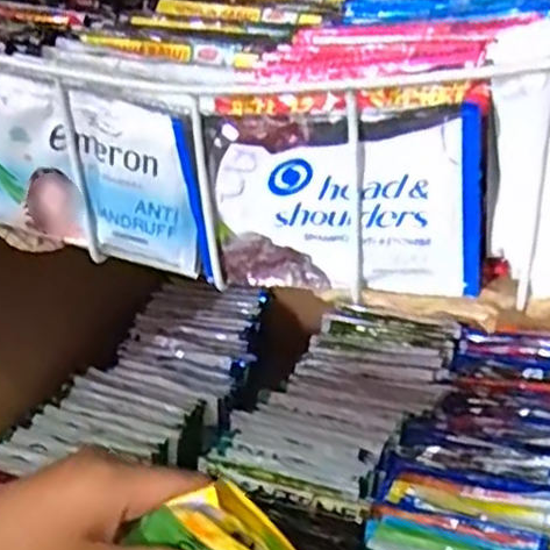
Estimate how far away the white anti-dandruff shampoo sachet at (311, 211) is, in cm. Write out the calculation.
Endpoints: (214, 199), (484, 199)
True span ≈ 8.5 cm
Apparent span = 484 − 214 = 270 px
Focal length ≈ 800 px
Depth = focal length × true span ÷ apparent span = 800 × 8.5 ÷ 270 = 25.2 cm
